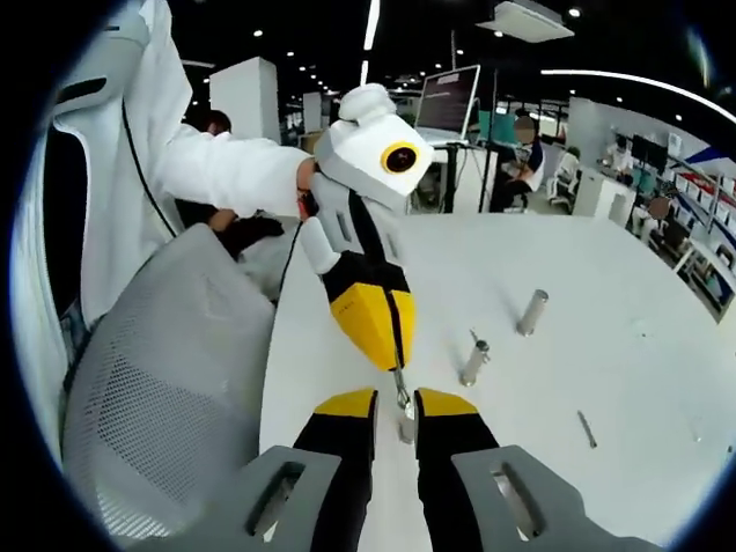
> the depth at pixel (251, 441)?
0.222 meters
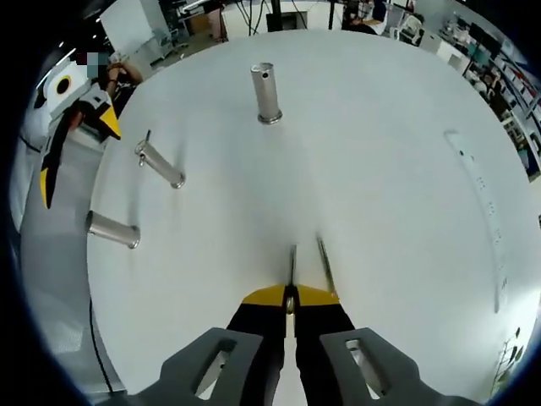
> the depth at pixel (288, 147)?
0.159 meters
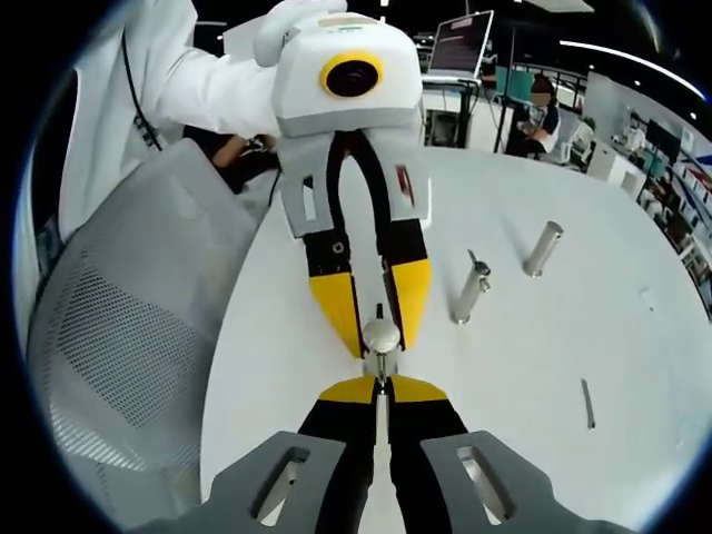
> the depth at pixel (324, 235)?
0.114 meters
